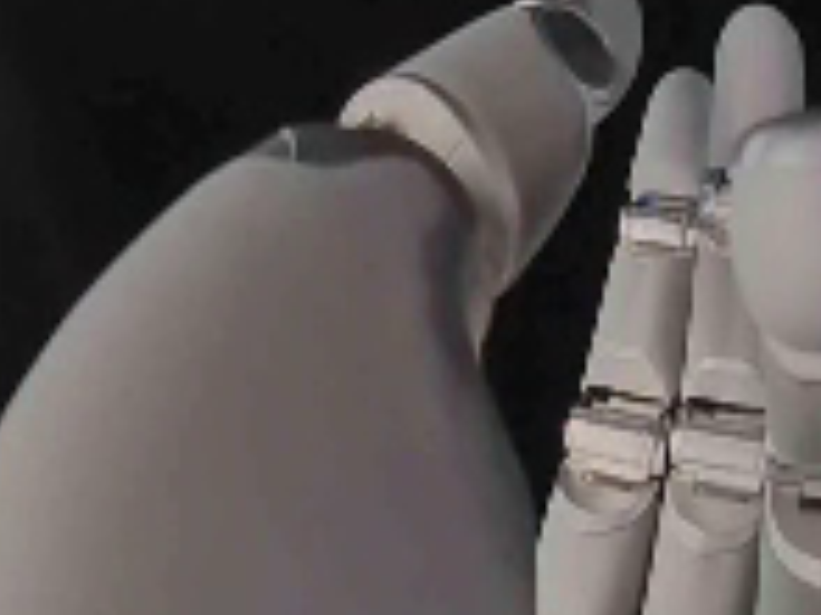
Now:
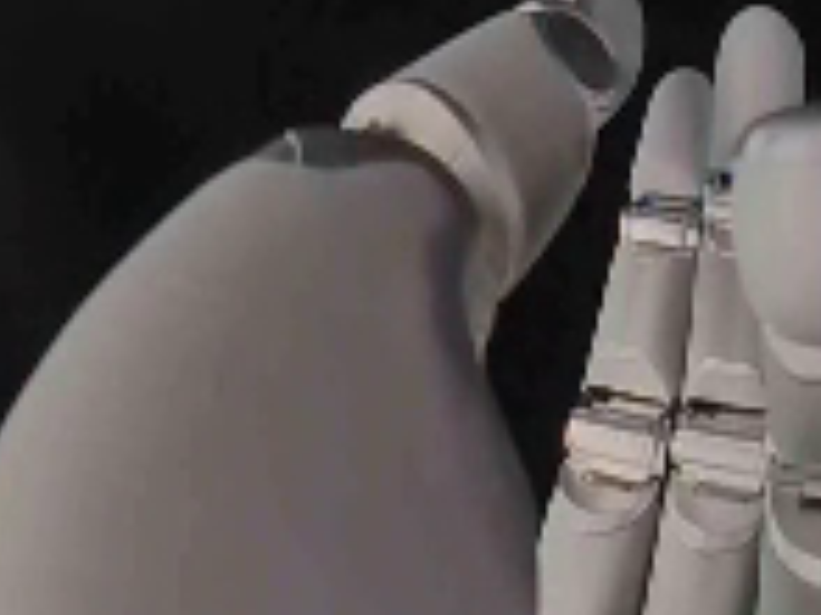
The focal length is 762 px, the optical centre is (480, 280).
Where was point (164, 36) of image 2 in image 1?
out of view
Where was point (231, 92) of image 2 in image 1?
[259, 34]
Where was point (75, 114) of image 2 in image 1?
[101, 61]
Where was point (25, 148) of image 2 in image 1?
[51, 97]
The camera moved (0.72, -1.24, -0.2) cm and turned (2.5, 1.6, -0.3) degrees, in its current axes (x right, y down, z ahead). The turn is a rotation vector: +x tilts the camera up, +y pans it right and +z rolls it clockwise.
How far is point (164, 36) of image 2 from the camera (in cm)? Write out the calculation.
Match in image 1: out of view, so can't triangulate
Depth ~ 61.2 cm
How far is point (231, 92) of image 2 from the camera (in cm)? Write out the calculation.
Match in image 1: (259, 34)
Lens distortion: too large to triangulate
Depth ~ 58.2 cm
